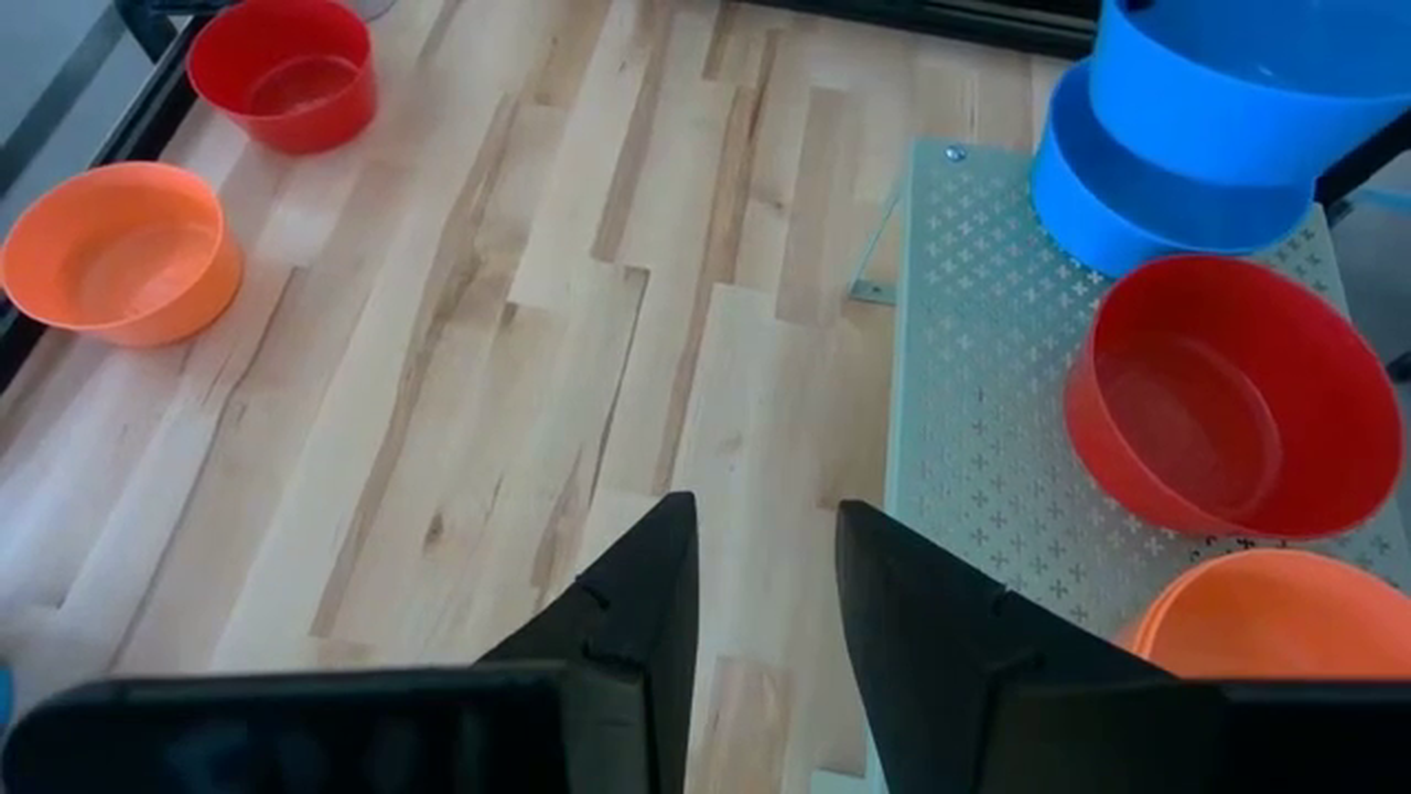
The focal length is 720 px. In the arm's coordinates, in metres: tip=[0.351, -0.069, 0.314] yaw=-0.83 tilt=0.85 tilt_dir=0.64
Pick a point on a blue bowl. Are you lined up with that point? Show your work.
Blue bowl: pixel (1136, 210)
Going straight down, the gripper lands at: (674, 711)
Gap right in the image ≈ 0.185 m
Gap up in the image ≈ 0.182 m
Image right, in the arm's axes = (cos(yaw), sin(yaw)) = (cos(-0.83), sin(-0.83)) = (0.675, -0.738)
Image up, in the arm's axes = (-sin(yaw), cos(yaw)) = (0.738, 0.675)
Move = gap right × image right + gap up × image up = 0.185 × (0.675, -0.738) + 0.182 × (0.738, 0.675) = (0.259, -0.014) m
Goal = tip + move = (0.351, -0.069) + (0.259, -0.014) = (0.610, -0.083) m
Distance to move = √(0.259² + (-0.014)²) = 0.259 m
Lined up (within 0.02 m)? 0.259 ≥ 0.02, so no
